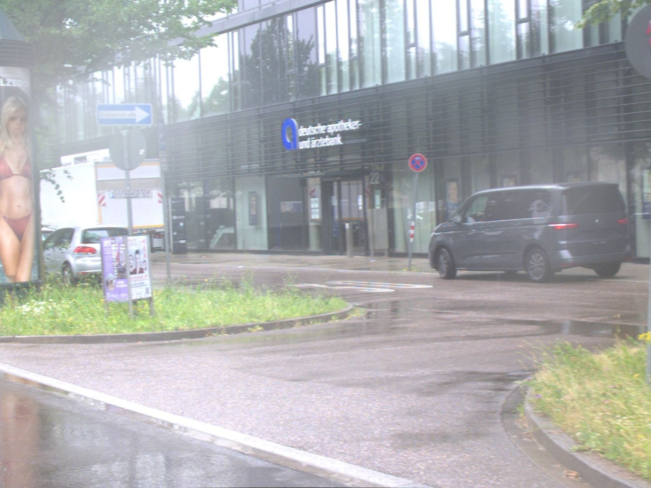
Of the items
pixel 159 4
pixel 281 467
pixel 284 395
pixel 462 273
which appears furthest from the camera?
pixel 462 273

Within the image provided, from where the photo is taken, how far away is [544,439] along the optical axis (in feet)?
30.1

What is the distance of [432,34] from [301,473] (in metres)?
31.8

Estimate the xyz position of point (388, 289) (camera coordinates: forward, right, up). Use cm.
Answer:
(2777, 126, -90)

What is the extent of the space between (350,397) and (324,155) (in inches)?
1278

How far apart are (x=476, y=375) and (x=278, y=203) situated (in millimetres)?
41739

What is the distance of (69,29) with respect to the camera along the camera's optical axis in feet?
95.3

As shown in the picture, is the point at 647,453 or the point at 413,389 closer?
the point at 647,453

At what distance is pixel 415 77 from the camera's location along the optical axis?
133 ft

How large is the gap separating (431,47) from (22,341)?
23.9 m

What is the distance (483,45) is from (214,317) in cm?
1981

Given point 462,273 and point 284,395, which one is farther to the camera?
point 462,273

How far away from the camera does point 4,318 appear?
18.2m

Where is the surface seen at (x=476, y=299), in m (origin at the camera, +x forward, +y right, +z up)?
(24.37, 2.63, -0.96)

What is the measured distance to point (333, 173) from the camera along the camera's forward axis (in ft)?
144

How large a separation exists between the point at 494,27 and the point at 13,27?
17.7m

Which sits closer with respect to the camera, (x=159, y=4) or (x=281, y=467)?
(x=281, y=467)

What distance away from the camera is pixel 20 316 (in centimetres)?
1863

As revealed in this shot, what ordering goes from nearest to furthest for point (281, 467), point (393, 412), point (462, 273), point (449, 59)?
point (281, 467)
point (393, 412)
point (462, 273)
point (449, 59)

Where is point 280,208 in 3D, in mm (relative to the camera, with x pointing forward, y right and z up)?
(47758, -1541, 1199)

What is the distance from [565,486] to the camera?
25.8ft

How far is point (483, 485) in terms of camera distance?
314 inches

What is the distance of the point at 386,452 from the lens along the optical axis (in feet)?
30.0
